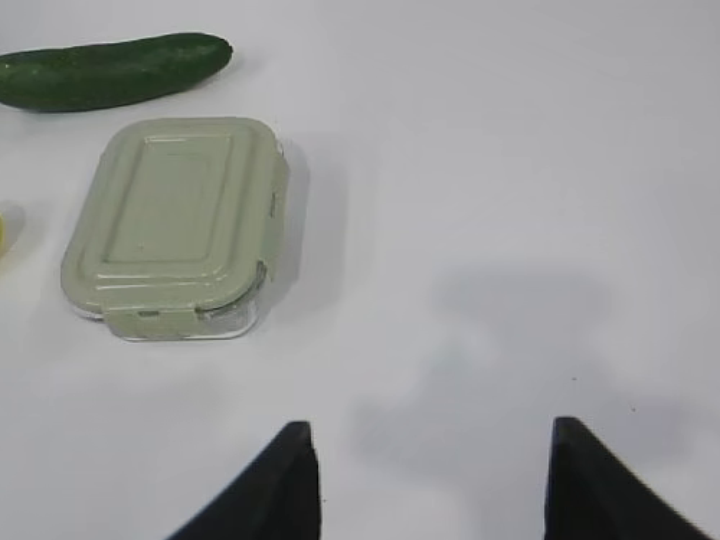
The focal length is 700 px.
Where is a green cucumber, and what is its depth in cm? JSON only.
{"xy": [104, 75], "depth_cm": 49.2}
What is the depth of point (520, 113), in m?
0.501
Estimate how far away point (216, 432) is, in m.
0.369
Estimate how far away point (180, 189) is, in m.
0.388
